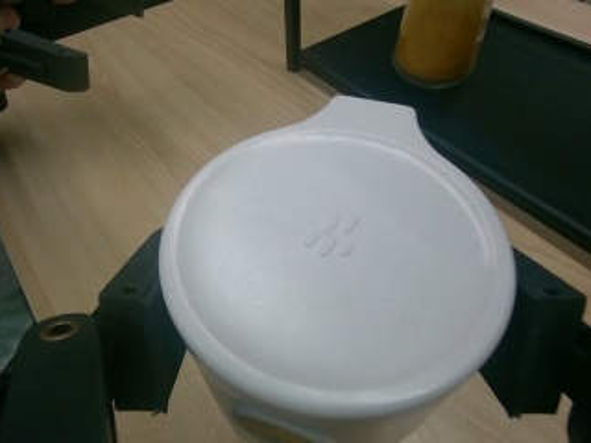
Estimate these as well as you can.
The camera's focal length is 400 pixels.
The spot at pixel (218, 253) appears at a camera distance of 7.7 centimetres.
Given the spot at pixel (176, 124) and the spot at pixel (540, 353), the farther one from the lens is the spot at pixel (176, 124).
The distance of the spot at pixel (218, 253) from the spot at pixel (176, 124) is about 30.6 centimetres.
